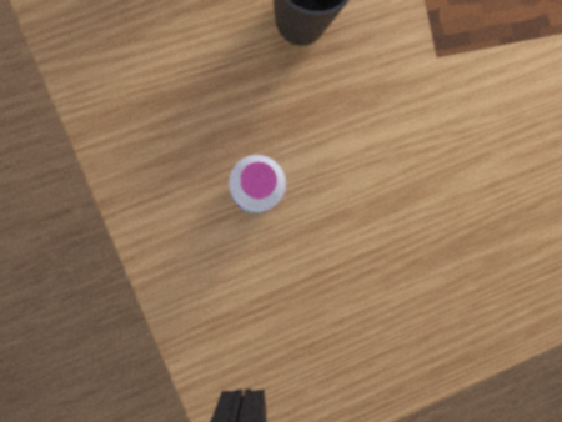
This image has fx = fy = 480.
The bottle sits 0.26 m from the gripper's fingertips.
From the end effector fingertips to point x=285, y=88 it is 0.41 m.
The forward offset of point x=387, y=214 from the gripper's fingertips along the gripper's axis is 0.37 m.
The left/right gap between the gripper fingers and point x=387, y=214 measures 0.10 m right.
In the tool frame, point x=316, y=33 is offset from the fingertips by 0.02 m right, 0.12 m up and 0.38 m forward.
